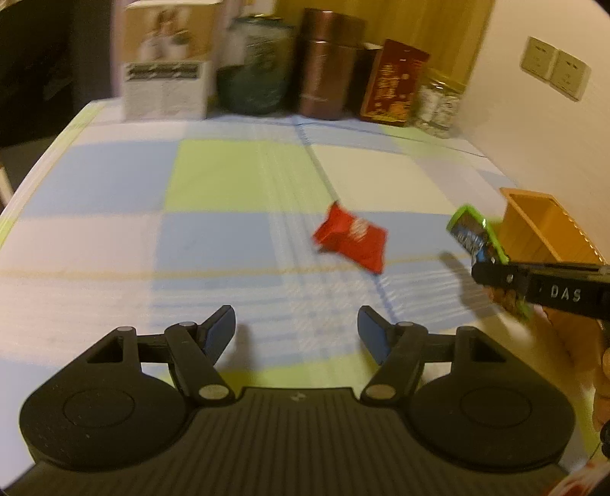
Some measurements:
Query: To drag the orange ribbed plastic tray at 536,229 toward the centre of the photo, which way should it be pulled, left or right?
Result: left
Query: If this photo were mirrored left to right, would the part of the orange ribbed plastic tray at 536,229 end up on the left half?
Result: yes
